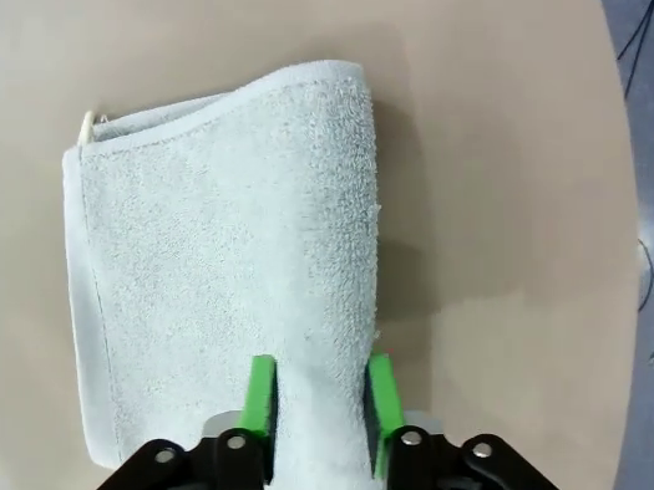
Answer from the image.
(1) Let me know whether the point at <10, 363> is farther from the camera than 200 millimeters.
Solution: Yes
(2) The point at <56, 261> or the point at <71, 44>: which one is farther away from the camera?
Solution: point at <56, 261>
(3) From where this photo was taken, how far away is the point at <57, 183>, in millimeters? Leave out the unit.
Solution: 251
